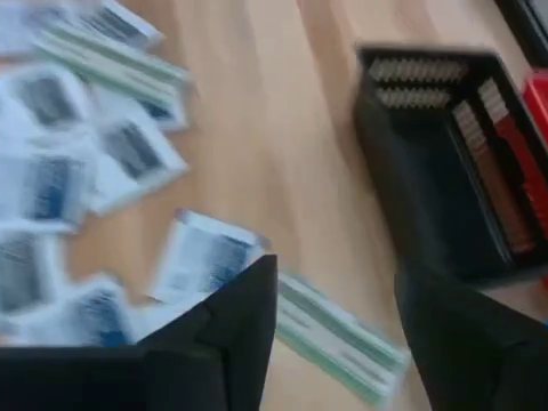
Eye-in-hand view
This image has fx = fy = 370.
Would 80 mm of travel straight ahead put the fingertips short of the black bin near [488, 224]? Write 1 for yes and 0 for no.
=> 1
Does the black bin near [488, 224] have to move left or right to be centred horizontally in the picture?
=> left
